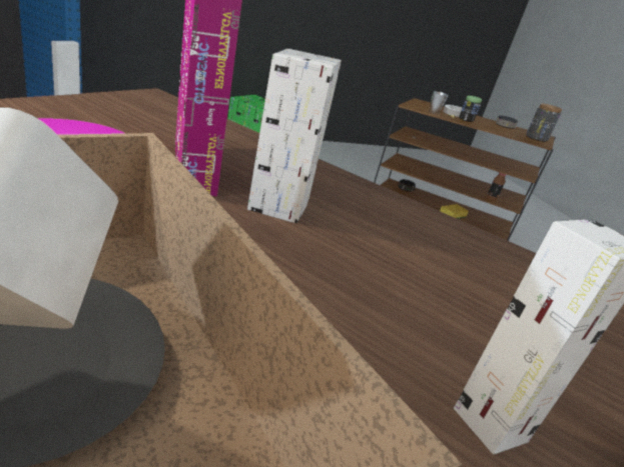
<question>How much distance lies between the plate at x=17, y=384 and the box at x=550, y=329, point to point?</question>
<answer>The distance from the plate at x=17, y=384 to the box at x=550, y=329 is 0.360 metres.</answer>
<question>Please tell me the depth of the box at x=550, y=329 as seen from the camera.</question>
<answer>The camera depth at the box at x=550, y=329 is 0.316 metres.</answer>
<question>is pixel x=134, y=462 nearer to camera compared to pixel x=189, y=246</question>
<answer>Yes</answer>
<question>From the camera, how far is the plate at x=17, y=384?</question>
<answer>The photo places the plate at x=17, y=384 at a depth of 0.301 metres.</answer>
<question>I'd like the distance from the camera to pixel x=191, y=452.</question>
<answer>From the viewpoint of this photo, pixel x=191, y=452 is 0.296 metres away.</answer>
